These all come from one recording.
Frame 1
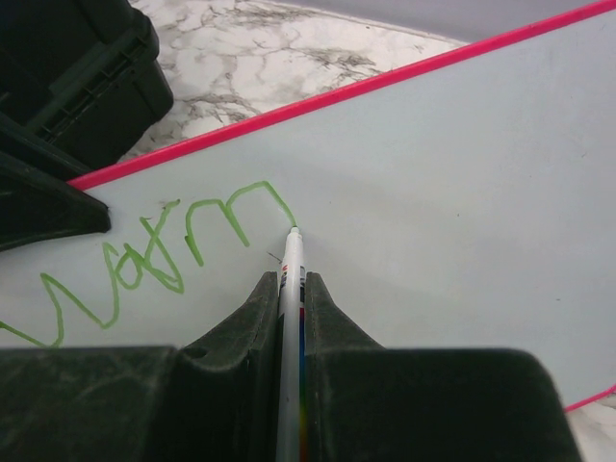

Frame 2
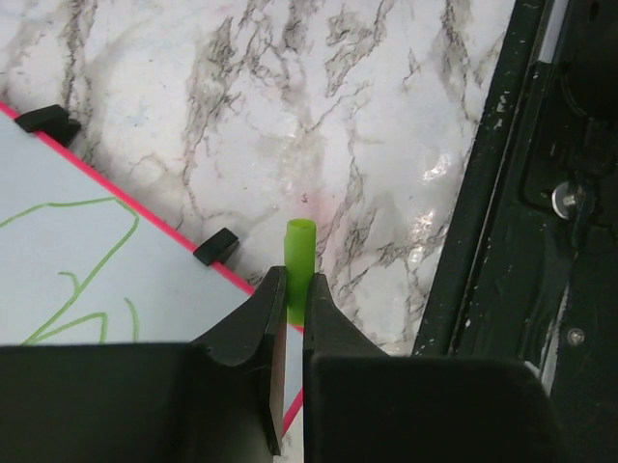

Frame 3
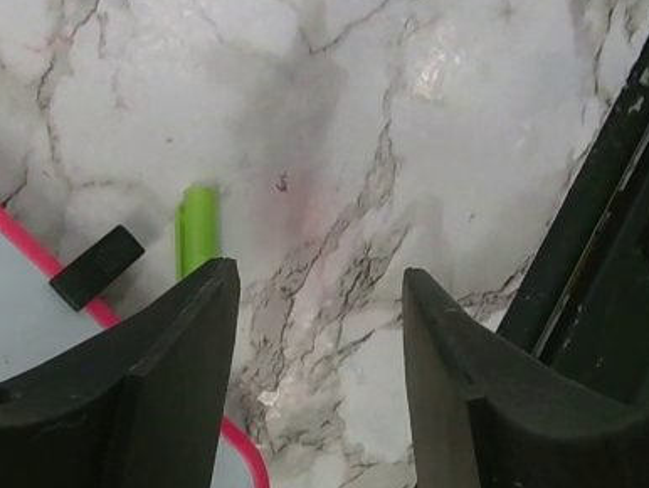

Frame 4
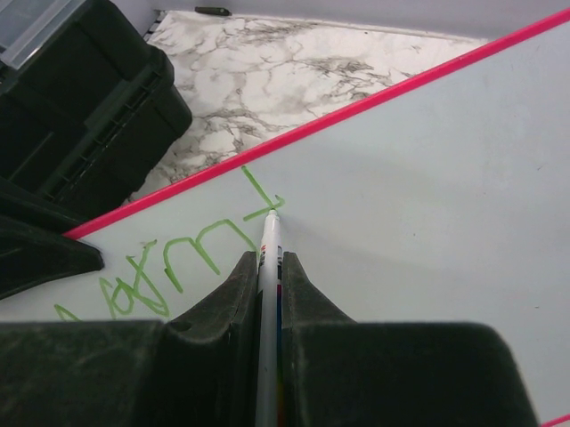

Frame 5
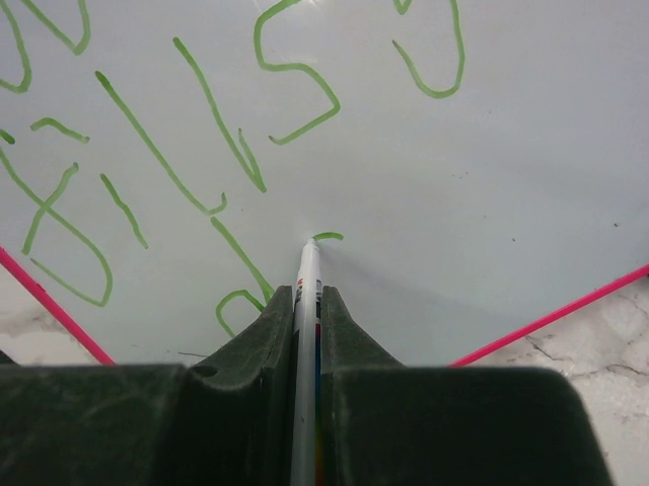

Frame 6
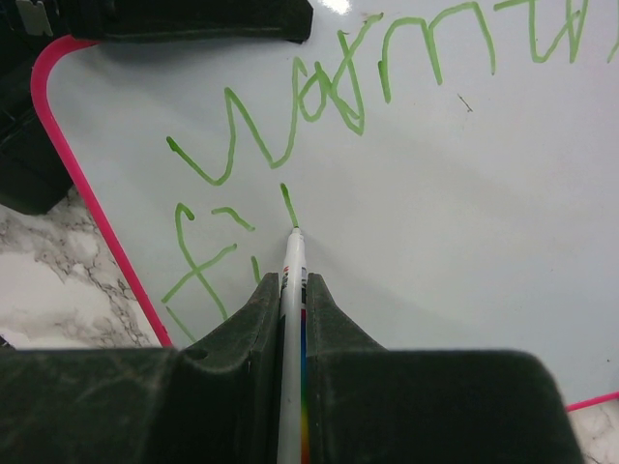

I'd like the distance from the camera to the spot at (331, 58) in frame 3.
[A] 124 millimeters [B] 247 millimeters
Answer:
B
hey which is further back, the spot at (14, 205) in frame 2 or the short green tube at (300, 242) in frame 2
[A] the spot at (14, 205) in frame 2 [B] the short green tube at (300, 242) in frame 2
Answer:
A
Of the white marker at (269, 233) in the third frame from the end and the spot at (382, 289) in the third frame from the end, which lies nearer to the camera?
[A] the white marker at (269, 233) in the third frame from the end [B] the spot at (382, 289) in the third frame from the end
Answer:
A
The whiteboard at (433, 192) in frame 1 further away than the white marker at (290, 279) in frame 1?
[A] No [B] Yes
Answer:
B
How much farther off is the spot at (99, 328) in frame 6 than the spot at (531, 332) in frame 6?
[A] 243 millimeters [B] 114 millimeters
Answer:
B
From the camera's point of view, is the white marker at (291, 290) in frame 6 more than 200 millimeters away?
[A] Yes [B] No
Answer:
B
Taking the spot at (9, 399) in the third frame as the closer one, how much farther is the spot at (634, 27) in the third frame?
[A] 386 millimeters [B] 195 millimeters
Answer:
B
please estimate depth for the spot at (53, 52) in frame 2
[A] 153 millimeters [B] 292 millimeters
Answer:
B
